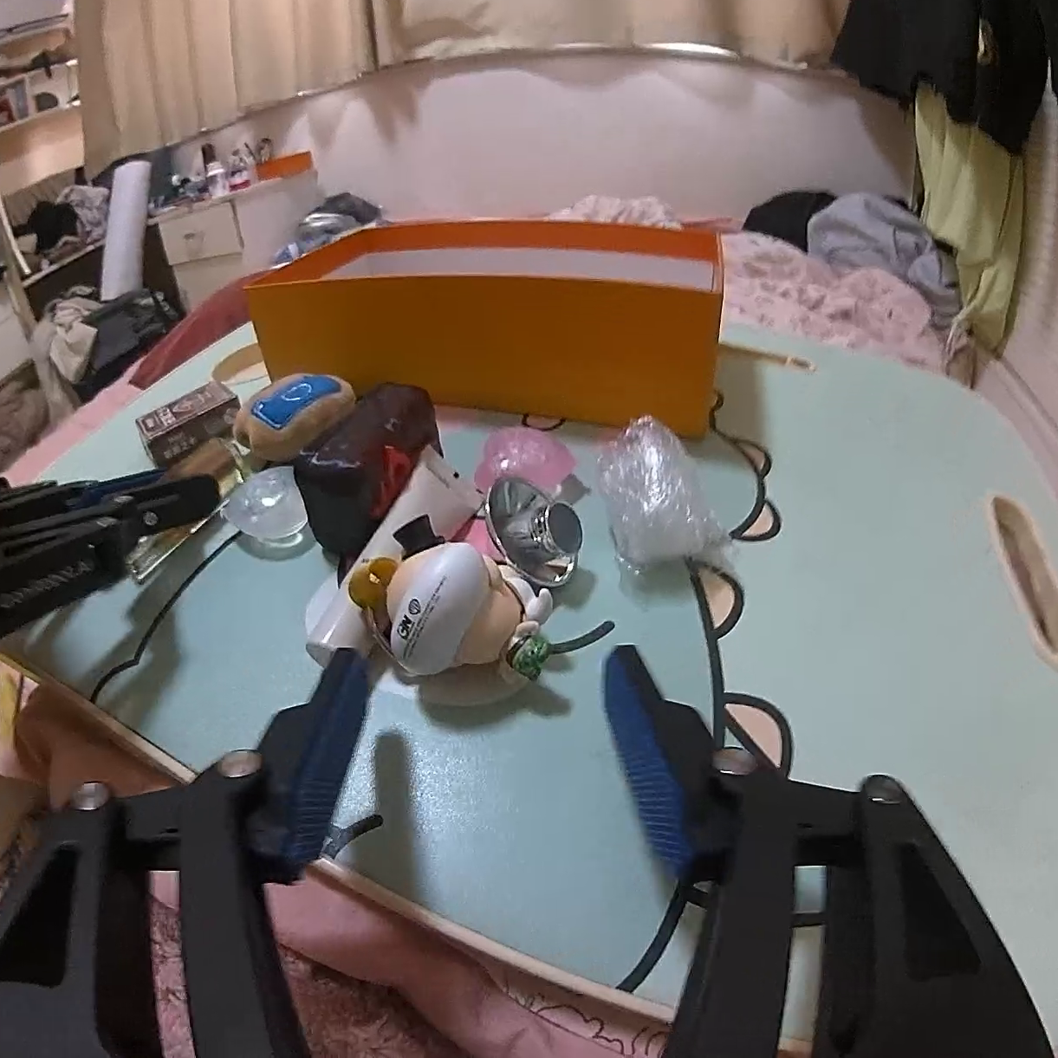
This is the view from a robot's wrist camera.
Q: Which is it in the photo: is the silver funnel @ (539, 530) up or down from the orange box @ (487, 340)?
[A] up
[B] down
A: [B] down
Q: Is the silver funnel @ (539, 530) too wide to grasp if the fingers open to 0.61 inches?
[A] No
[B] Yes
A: [B] Yes
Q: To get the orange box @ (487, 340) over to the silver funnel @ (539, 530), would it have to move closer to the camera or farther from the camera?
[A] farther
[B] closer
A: [B] closer
